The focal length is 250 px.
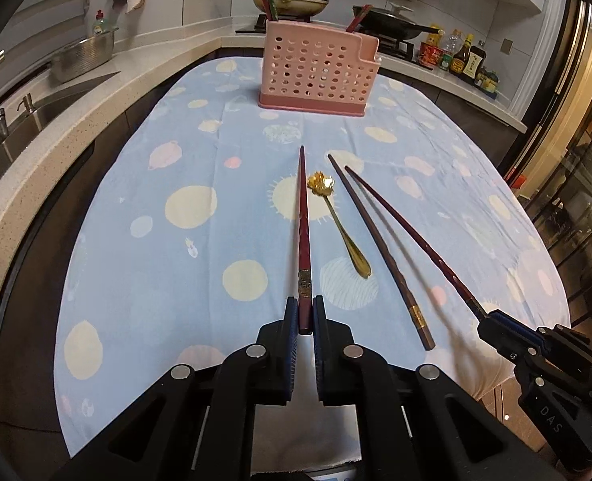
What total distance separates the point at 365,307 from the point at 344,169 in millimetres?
167

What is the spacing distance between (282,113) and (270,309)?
29.9cm

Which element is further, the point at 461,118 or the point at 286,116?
the point at 461,118

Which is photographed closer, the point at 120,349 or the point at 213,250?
the point at 120,349

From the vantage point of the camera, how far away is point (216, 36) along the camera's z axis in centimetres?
57.3

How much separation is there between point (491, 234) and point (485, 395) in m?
0.211

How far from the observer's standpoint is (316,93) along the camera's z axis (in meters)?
0.338

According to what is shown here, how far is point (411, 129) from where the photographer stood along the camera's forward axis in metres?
0.390

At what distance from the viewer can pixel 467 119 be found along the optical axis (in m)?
0.736

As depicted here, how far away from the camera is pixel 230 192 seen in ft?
0.759

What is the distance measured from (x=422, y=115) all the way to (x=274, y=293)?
20.58 inches

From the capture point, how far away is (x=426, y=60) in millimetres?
866

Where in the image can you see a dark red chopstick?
(303, 220)

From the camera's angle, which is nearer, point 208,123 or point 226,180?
point 226,180

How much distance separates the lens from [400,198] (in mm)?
262

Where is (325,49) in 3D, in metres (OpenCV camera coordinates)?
(0.040, -0.275, 0.274)

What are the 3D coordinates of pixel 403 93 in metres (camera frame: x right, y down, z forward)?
(0.288, -0.400, 0.536)

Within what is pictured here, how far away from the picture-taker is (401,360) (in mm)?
156
